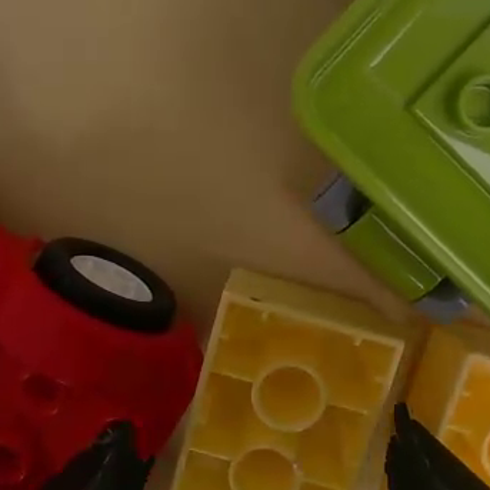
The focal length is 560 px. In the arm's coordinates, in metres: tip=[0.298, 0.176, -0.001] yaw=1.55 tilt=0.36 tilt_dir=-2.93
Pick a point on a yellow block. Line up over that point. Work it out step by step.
Yellow block: pixel (289, 402)
Spot straight below the gripper: (262, 444)
Gap right in the picture ≈ 0.005 m
Gap up in the picture ≈ 0.007 m
Picture right, in the arm's axes = (cos(yaw), sin(yaw)) = (cos(1.55), sin(1.55)) = (0.021, 1.000)
Picture up, in the arm's axes = (-sin(yaw), cos(yaw)) = (-1.000, 0.021)
Move = gap right × picture right + gap up × picture up = 0.005 × (0.021, 1.000) + 0.007 × (-1.000, 0.021) = (-0.007, 0.005) m
Goal = tip + move = (0.298, 0.176) + (-0.007, 0.005) = (0.291, 0.181) m
Distance to move = √((-0.007)² + 0.005²) = 0.009 m
Lined up already (within 0.02 m)? 0.009 < 0.02, so yes
